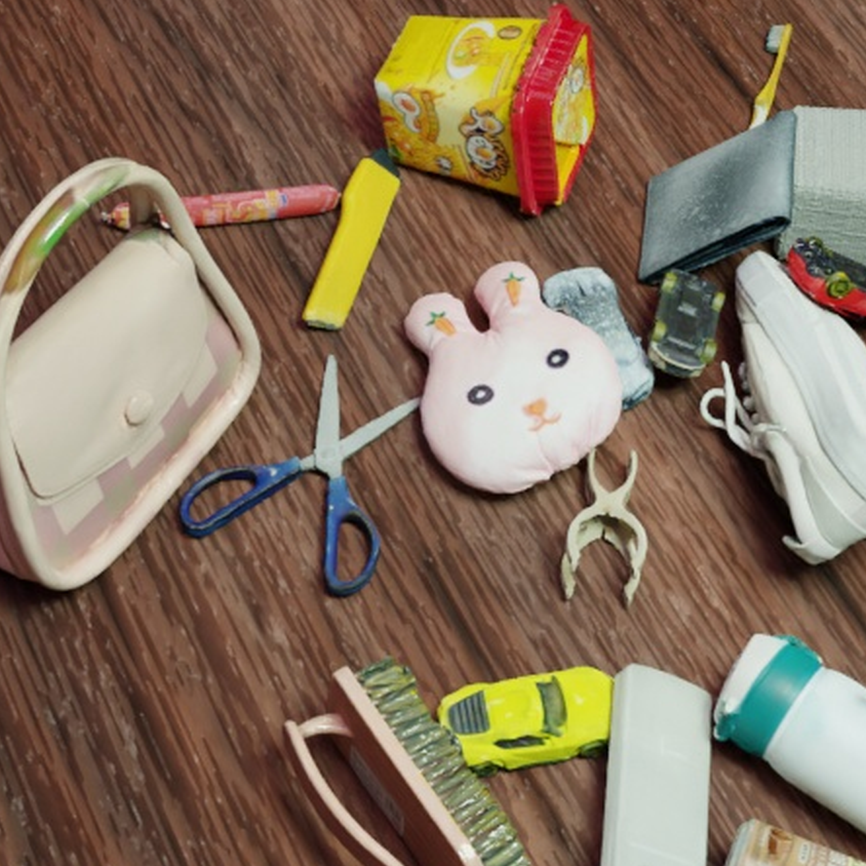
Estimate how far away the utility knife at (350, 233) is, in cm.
115.2
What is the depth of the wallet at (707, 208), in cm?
117.9
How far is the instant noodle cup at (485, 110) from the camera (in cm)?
119.3
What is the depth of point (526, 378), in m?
1.06
